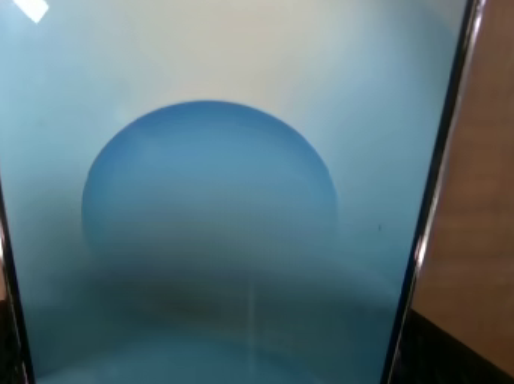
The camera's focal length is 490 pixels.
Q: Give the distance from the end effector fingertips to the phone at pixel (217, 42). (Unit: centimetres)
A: 5.6 cm.
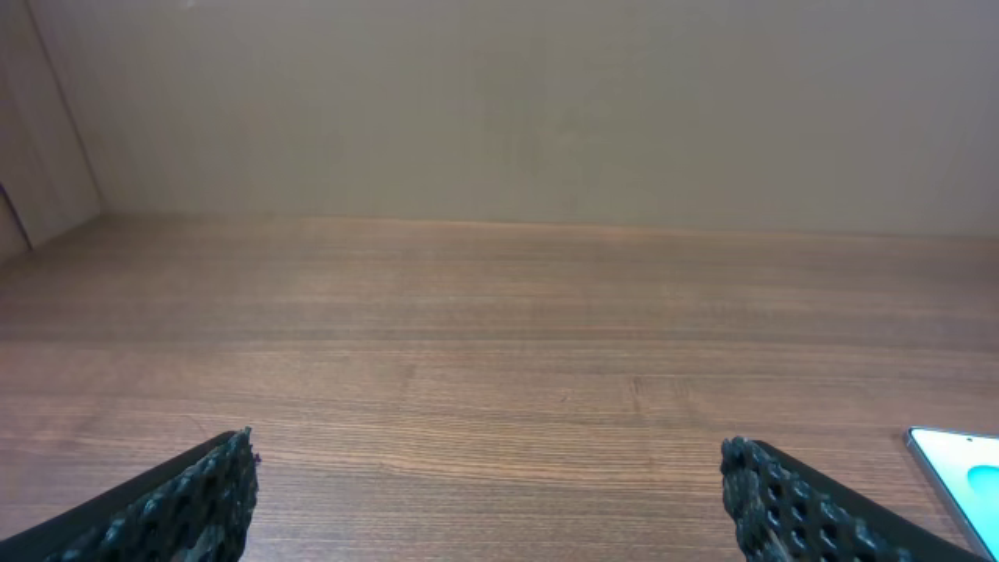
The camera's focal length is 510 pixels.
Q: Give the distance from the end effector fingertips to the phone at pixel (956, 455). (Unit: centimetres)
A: 36.0 cm.
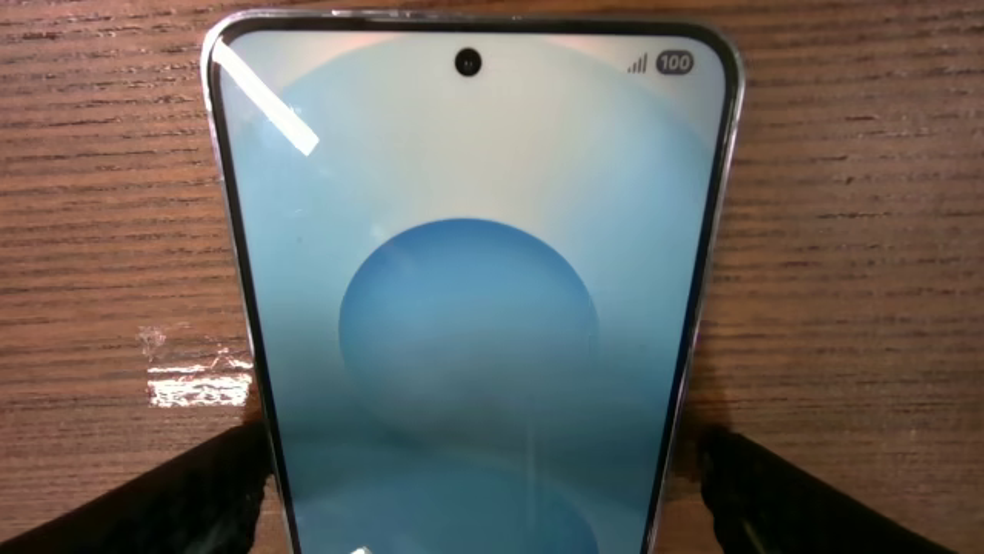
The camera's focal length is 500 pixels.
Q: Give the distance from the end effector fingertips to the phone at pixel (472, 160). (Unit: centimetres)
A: 5.6 cm.
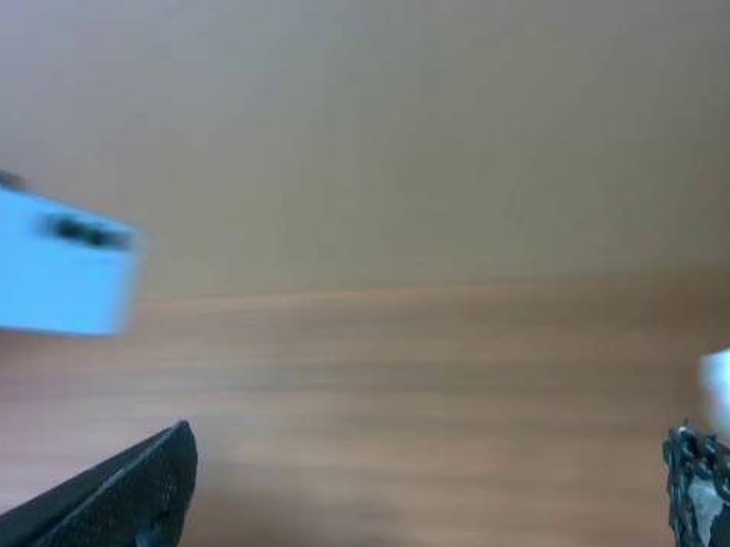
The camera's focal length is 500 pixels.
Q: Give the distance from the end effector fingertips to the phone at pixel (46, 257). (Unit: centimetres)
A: 26.6 cm.
